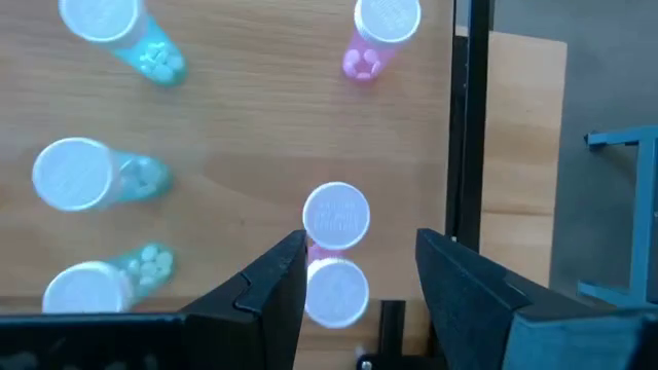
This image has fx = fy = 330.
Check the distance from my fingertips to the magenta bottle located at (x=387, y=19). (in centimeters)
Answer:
9.0 cm.
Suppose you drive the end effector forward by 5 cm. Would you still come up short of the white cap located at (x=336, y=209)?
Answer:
No.
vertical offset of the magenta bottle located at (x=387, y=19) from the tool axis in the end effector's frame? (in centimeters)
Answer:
7.2 cm up.
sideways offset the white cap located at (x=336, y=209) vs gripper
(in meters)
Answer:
0.010 m left.
